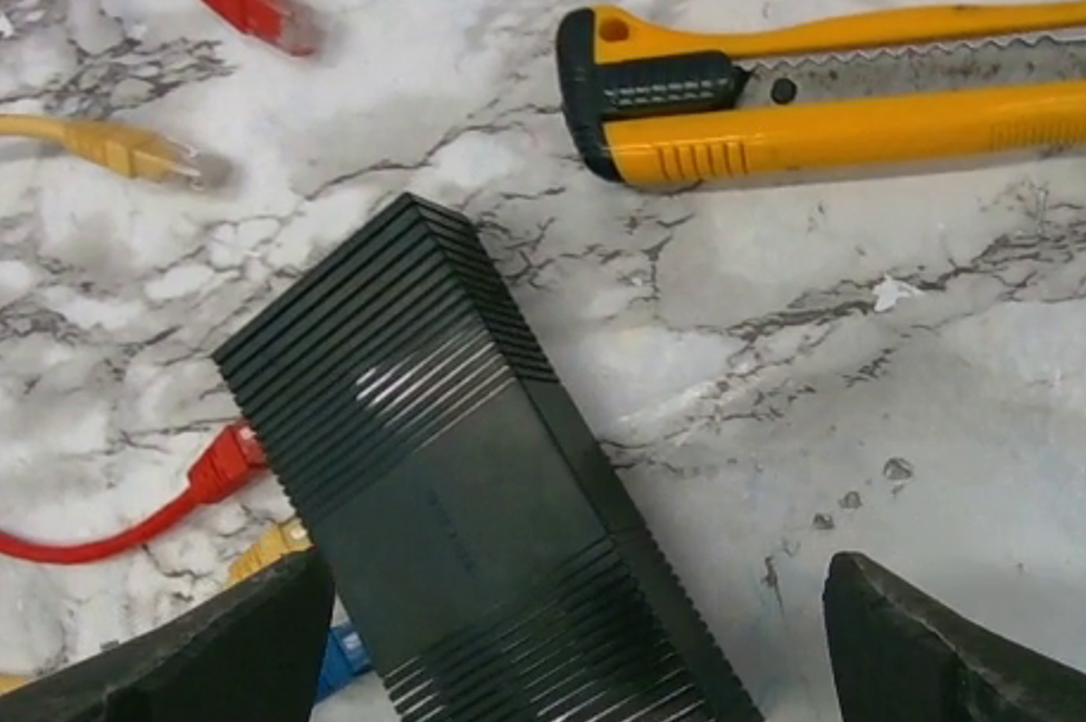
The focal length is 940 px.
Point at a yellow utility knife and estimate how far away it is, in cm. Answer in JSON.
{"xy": [668, 105], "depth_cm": 19.6}
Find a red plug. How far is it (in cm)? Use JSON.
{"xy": [262, 10], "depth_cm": 23.8}
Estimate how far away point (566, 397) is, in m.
0.214
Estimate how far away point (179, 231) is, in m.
0.262
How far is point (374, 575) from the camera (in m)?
0.210
